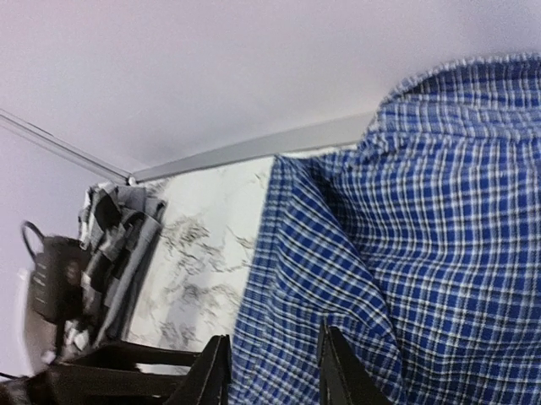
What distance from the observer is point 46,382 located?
4.06 inches

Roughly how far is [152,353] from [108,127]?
0.337 m

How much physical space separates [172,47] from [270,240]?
14.6cm

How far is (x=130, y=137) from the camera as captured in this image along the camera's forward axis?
386 millimetres

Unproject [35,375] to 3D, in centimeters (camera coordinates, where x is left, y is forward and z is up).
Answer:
(12.5, 10.5, -9.6)

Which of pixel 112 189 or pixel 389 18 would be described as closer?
pixel 389 18

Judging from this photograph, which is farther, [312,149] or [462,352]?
[312,149]

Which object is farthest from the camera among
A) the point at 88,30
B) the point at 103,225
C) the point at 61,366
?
the point at 103,225

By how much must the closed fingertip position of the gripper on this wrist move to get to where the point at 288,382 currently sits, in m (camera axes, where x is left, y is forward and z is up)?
(-0.010, 0.021, -0.031)

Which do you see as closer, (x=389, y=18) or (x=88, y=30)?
(x=389, y=18)

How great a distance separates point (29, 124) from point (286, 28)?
0.645 meters

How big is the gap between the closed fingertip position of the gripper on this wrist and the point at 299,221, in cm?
5.8

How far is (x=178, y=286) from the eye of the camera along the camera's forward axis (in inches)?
9.62

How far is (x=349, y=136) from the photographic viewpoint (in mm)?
180

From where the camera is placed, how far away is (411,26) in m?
0.106

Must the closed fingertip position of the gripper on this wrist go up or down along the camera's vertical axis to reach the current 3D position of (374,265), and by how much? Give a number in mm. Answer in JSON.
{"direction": "up", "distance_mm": 23}

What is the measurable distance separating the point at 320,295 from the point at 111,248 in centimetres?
26.2

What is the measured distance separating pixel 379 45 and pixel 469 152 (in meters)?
0.070

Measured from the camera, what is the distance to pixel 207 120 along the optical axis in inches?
10.55

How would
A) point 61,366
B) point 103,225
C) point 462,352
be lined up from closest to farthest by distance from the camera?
point 462,352, point 61,366, point 103,225

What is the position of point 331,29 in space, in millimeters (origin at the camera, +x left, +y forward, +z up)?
(-34, 127, 86)

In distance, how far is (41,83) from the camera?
0.291m

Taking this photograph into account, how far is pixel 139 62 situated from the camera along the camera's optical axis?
0.204 metres

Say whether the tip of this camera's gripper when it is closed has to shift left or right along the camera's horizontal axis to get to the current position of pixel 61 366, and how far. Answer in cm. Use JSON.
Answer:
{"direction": "left", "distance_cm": 10.4}

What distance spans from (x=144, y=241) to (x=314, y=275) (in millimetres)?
241

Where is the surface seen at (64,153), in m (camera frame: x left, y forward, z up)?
(0.460, 0.560, 0.108)

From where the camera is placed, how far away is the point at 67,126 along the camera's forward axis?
0.433 m
